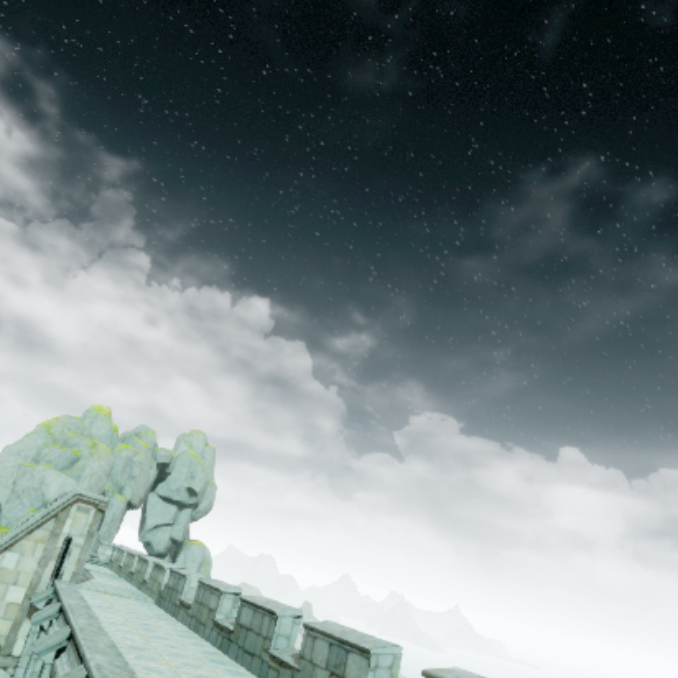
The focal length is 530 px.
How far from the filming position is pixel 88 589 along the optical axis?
17.6m

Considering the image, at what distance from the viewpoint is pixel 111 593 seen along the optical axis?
18.0 m

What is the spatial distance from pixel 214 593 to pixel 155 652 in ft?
13.0

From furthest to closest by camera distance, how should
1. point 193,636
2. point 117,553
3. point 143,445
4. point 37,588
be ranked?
point 143,445 > point 117,553 > point 37,588 > point 193,636

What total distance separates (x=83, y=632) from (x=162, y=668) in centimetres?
208

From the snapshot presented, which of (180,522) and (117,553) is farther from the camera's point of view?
(180,522)

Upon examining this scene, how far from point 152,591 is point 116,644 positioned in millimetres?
10715

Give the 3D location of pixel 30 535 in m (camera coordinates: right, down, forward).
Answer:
(-11.31, 7.44, 17.62)

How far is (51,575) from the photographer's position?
57.5 feet

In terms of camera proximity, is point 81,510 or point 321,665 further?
point 81,510

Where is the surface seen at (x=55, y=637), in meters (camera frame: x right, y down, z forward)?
(-6.47, 6.94, 10.66)

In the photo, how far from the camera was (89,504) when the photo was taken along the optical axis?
1896 cm

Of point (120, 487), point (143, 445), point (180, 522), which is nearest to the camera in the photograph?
point (120, 487)

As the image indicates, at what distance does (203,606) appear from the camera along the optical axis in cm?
1442

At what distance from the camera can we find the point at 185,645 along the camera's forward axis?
38.7ft

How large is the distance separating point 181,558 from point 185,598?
4007cm

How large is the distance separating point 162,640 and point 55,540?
882 centimetres

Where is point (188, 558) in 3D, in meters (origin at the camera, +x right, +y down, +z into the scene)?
(-16.17, 24.26, 52.24)

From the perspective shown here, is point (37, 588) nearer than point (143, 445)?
Yes

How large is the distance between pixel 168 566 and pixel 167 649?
358 inches

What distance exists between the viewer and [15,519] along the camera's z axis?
101 ft

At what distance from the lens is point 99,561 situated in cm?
2974

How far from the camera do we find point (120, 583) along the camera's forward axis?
2228cm
